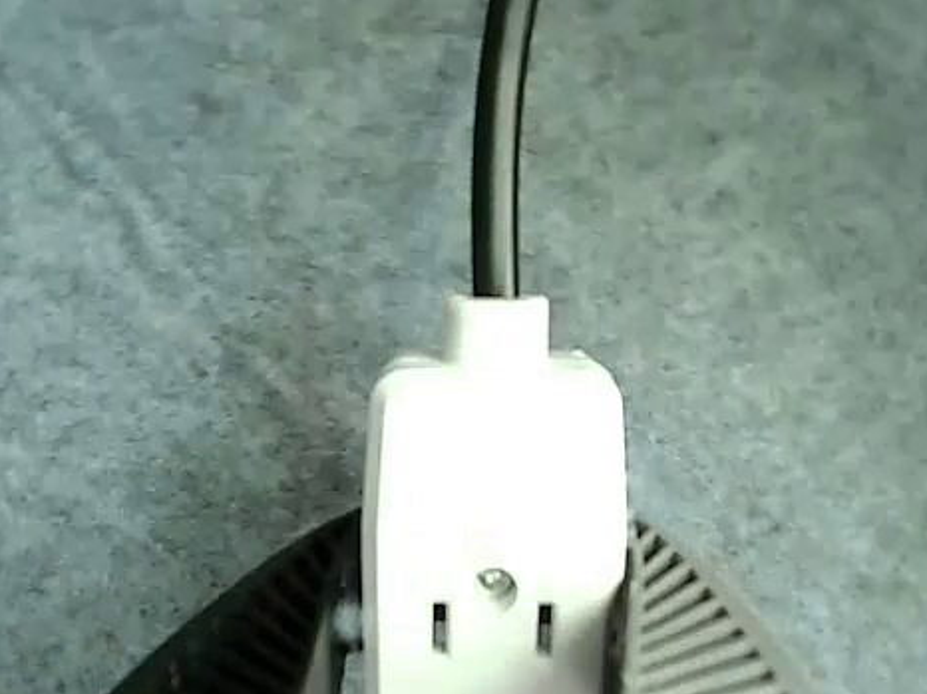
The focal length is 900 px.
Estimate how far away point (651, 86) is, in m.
0.143
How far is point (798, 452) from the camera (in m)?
0.157
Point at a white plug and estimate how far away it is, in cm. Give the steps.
Position in the image: (496, 470)
Opposite edges: (362, 532), (625, 538)
Apparent span = √((625 − 362)² + (538 − 532)²) = 263 px
Real span ≈ 3.1 cm
Distance = focal length × real span ÷ apparent span = 900 × 3.1 ÷ 263 = 10.6 cm
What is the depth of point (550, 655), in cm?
10.7
